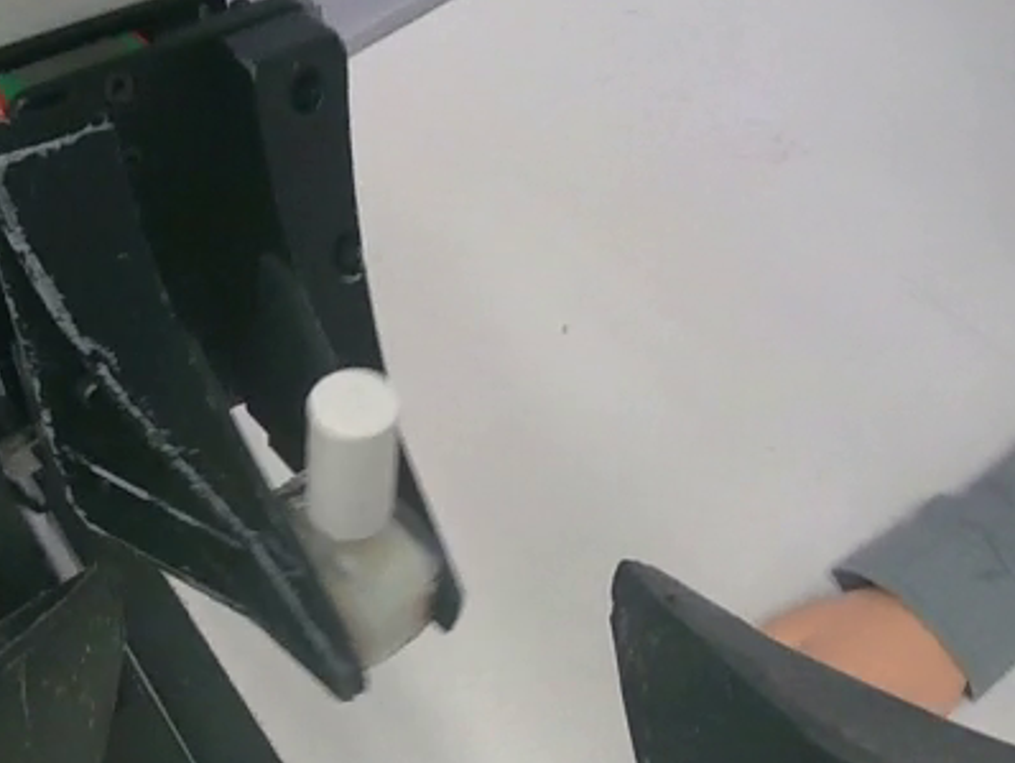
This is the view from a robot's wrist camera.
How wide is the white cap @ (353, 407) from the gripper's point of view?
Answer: Looks like 0.015 meters.
